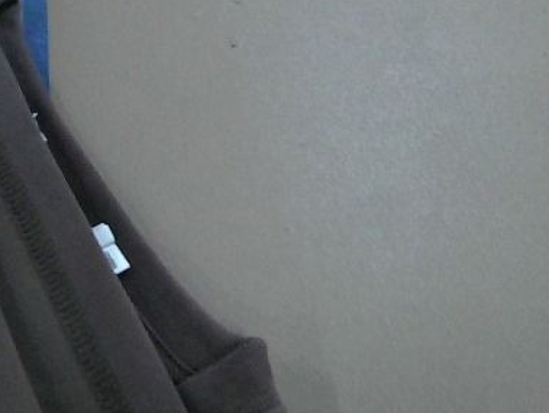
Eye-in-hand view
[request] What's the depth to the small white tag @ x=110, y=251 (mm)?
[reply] 207
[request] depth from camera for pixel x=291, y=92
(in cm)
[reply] 24.1
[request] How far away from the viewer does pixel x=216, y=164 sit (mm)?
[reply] 227
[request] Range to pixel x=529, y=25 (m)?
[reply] 0.254
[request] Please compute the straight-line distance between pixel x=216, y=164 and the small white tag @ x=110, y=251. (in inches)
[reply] 1.8
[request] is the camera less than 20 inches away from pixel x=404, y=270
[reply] yes
